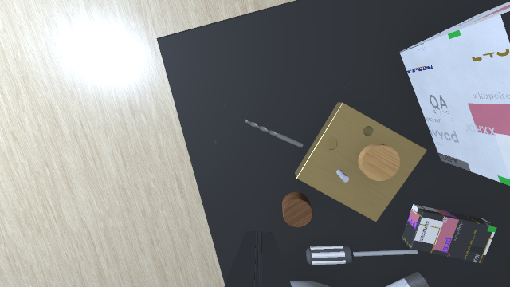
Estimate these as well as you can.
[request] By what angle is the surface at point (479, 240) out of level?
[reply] 0°
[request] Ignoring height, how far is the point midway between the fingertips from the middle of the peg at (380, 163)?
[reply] 4.4in
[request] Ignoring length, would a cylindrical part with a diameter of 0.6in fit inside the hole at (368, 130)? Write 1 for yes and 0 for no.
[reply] 0
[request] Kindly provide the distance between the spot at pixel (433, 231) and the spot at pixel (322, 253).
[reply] 4.6in
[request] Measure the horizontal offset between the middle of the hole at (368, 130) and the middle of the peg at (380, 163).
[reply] 1.3in
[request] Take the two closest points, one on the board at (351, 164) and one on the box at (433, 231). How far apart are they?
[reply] 1.3in
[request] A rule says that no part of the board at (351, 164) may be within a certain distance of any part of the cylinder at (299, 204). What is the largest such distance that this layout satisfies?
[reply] 0.6in
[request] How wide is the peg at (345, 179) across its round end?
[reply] 0.2in
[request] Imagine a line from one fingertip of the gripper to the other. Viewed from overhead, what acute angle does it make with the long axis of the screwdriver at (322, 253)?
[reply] 6°
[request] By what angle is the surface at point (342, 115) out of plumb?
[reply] 90°
